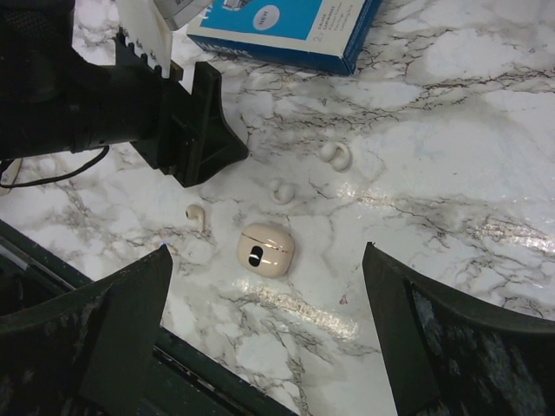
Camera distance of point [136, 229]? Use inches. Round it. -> 16 in
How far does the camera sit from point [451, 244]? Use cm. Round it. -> 26 cm
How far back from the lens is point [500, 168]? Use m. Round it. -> 0.25 m
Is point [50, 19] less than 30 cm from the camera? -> Yes
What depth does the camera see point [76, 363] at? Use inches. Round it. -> 3 in
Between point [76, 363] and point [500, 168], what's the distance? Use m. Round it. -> 0.28 m
